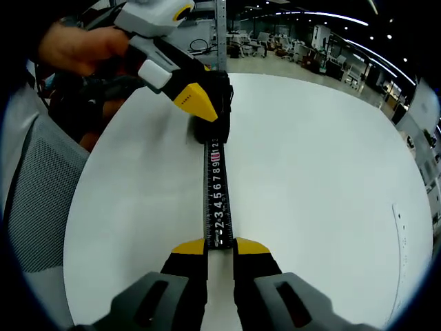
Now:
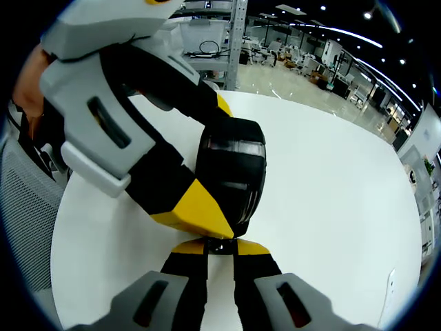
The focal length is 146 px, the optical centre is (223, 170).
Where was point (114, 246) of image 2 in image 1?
[136, 165]
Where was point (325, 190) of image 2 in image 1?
[299, 124]
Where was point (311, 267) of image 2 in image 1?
[292, 170]
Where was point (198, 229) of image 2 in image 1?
[195, 106]
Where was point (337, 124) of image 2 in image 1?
[319, 89]
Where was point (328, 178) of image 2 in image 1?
[303, 118]
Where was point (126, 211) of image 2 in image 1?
[148, 142]
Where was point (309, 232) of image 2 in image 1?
[285, 146]
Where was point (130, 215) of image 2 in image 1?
[151, 144]
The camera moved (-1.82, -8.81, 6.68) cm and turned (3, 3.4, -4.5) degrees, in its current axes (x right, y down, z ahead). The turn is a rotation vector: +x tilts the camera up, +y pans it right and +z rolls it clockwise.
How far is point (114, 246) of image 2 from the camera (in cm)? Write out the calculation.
Match in image 1: (136, 165)
Lens distortion: too large to triangulate
Estimated depth ≈ 10.6 cm
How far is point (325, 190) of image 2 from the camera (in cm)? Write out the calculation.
Match in image 1: (299, 124)
Lens distortion: too large to triangulate
Estimated depth ≈ 17.1 cm
